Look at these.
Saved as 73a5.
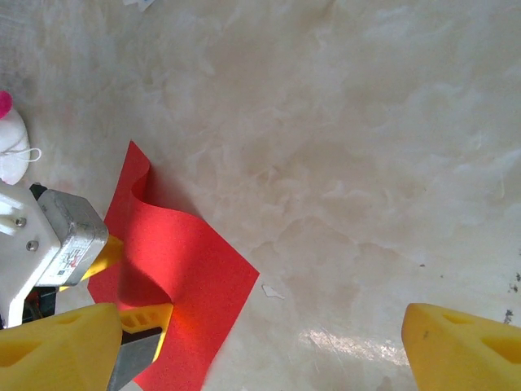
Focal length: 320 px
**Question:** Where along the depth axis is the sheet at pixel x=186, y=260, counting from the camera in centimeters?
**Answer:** approx. 23.9cm

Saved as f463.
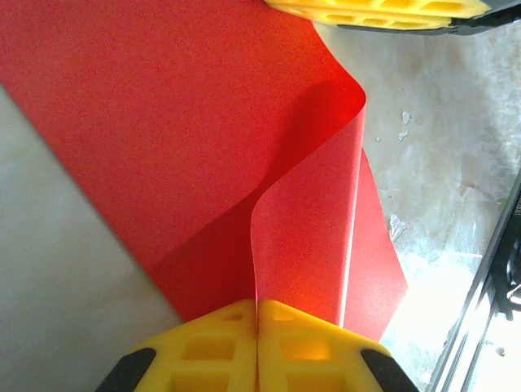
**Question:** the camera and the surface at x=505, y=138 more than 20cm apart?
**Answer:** yep

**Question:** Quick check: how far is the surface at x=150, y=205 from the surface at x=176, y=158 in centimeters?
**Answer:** approx. 1.4cm

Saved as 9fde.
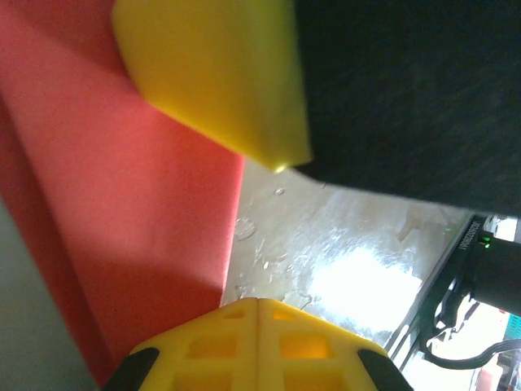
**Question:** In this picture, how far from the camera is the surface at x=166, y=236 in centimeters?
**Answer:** approx. 7.1cm

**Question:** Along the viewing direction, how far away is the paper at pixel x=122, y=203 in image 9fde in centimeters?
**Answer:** approx. 6.2cm

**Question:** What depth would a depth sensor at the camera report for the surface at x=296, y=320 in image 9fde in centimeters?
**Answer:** approx. 7.6cm

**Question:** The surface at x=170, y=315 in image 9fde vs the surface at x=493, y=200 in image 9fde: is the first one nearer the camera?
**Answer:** nope

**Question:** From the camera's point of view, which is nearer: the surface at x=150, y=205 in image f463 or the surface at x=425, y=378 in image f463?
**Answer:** the surface at x=150, y=205 in image f463

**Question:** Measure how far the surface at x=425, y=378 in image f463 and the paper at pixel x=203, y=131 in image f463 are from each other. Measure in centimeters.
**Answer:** approx. 19.5cm

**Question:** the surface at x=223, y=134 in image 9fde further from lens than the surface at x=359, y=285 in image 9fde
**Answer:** nope

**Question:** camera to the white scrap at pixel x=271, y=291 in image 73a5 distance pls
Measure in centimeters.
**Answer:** approx. 19.1cm

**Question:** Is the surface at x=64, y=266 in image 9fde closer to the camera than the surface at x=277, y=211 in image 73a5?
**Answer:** yep

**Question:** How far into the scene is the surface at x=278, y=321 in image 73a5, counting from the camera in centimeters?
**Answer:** approx. 19.0cm

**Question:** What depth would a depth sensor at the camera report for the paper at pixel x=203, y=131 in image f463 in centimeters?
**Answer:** approx. 8.7cm

